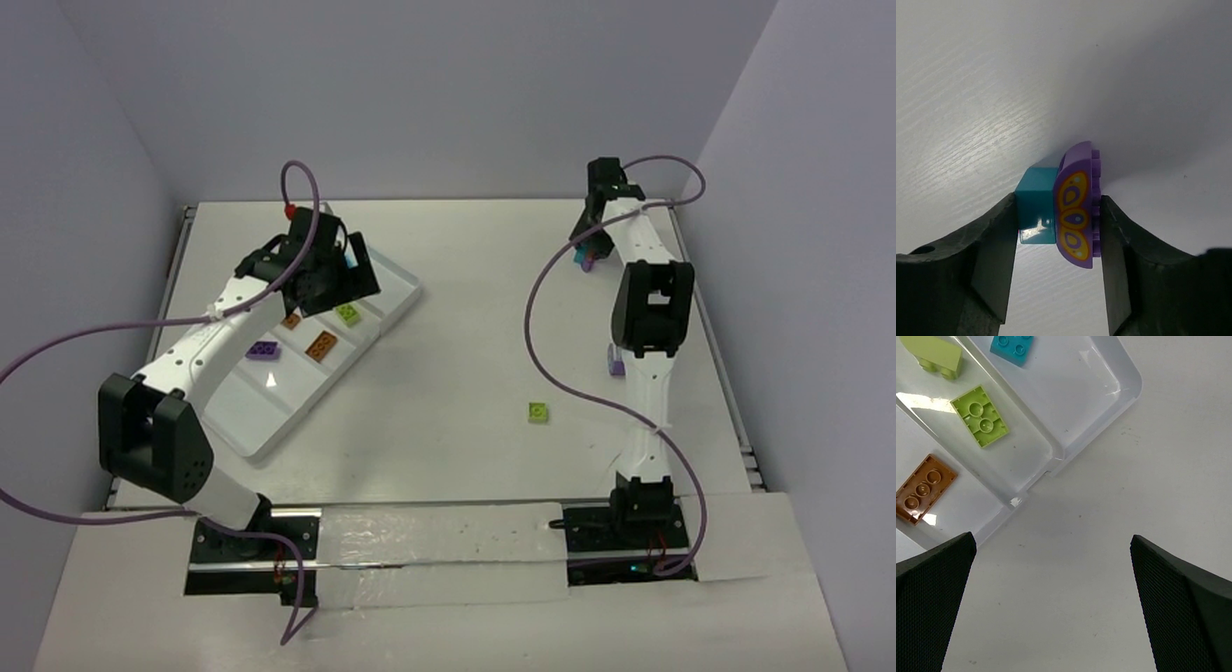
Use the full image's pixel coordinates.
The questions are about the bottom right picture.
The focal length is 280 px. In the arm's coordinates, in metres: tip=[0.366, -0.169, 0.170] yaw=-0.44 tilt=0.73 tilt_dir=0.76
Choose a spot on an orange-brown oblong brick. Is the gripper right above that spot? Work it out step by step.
Orange-brown oblong brick: pixel (922, 488)
Spot straight below the gripper: (1012, 493)
Error right in the picture ~ -0.086 m
Error up in the picture ~ 0.009 m
Picture right, in the arm's axes = (cos(yaw), sin(yaw)) = (cos(-0.44), sin(-0.44)) = (0.905, -0.426)
Picture up, in the arm's axes = (-sin(yaw), cos(yaw)) = (0.426, 0.905)
Move = error right * picture right + error up * picture up = -0.086 * (0.905, -0.426) + 0.009 * (0.426, 0.905) = (-0.074, 0.045) m
New position = tip + move = (0.366, -0.169) + (-0.074, 0.045) = (0.292, -0.124) m
Distance to move = sqrt((-0.074)**2 + 0.045**2) = 0.087 m
Lined up (within 0.02 m)? 0.087 >= 0.02, so no
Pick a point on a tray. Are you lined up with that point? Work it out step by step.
Tray: pixel (1084, 399)
Spot straight below the gripper: (1012, 493)
Error right in the picture ~ 0.079 m
Error up in the picture ~ 0.100 m
Picture right, in the arm's axes = (cos(yaw), sin(yaw)) = (cos(-0.44), sin(-0.44)) = (0.905, -0.426)
Picture up, in the arm's axes = (-sin(yaw), cos(yaw)) = (0.426, 0.905)
Move = error right * picture right + error up * picture up = 0.079 * (0.905, -0.426) + 0.100 * (0.426, 0.905) = (0.114, 0.057) m
New position = tip + move = (0.366, -0.169) + (0.114, 0.057) = (0.480, -0.112) m
Distance to move = sqrt(0.114**2 + 0.057**2) = 0.127 m
Lined up (within 0.02 m)? 0.127 >= 0.02, so no
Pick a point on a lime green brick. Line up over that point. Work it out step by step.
Lime green brick: pixel (981, 415)
Spot straight below the gripper: (1012, 493)
Error right in the picture ~ -0.029 m
Error up in the picture ~ 0.077 m
Picture right, in the arm's axes = (cos(yaw), sin(yaw)) = (cos(-0.44), sin(-0.44)) = (0.905, -0.426)
Picture up, in the arm's axes = (-sin(yaw), cos(yaw)) = (0.426, 0.905)
Move = error right * picture right + error up * picture up = -0.029 * (0.905, -0.426) + 0.077 * (0.426, 0.905) = (0.007, 0.082) m
New position = tip + move = (0.366, -0.169) + (0.007, 0.082) = (0.373, -0.087) m
Distance to move = sqrt(0.007**2 + 0.082**2) = 0.082 m
Lined up already (within 0.02 m)? 0.082 >= 0.02, so no
